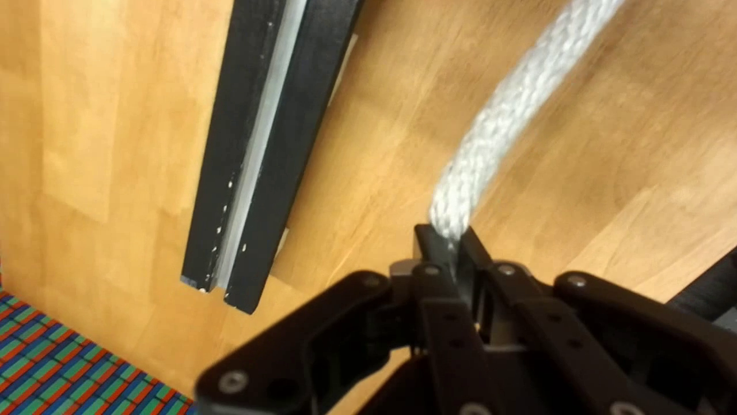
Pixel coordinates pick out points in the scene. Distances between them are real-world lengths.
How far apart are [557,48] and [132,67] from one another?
0.33 meters

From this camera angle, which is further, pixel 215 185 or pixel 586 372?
pixel 215 185

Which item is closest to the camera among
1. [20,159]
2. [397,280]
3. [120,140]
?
[397,280]

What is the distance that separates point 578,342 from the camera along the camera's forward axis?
89mm

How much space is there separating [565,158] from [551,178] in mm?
17

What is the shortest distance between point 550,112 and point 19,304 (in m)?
1.03

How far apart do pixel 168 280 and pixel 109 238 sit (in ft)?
0.25

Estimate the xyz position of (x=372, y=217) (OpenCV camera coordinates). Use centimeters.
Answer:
(0.1, 0.6, 34.2)

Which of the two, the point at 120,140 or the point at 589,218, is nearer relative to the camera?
the point at 589,218

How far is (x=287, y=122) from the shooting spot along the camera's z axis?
26.1 cm

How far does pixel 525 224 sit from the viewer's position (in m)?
0.31

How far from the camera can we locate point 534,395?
0.08 m

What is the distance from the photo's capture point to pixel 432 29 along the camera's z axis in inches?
10.45

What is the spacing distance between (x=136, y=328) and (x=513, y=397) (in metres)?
0.54

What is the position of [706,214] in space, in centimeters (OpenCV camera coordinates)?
(21.4, 0.2, 27.0)

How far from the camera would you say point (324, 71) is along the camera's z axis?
0.24 m

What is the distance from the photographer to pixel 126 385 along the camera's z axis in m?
0.80

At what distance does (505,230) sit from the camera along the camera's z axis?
31.4cm

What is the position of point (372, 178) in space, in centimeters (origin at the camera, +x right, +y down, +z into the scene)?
(0.1, -2.5, 32.5)

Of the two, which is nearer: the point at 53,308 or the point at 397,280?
the point at 397,280

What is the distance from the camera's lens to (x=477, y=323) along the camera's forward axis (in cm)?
13.5

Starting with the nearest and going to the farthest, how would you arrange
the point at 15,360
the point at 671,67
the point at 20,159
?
the point at 671,67, the point at 20,159, the point at 15,360

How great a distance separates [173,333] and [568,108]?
46.8 cm
